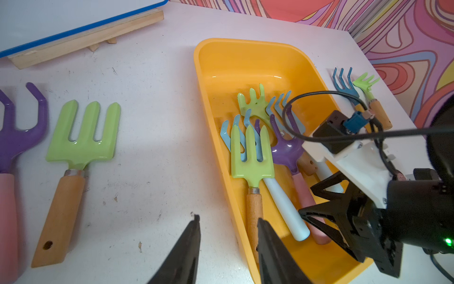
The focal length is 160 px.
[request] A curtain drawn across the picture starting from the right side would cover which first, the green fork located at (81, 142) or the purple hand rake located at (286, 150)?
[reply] the purple hand rake
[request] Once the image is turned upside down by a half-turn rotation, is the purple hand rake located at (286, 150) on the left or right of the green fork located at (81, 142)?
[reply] left
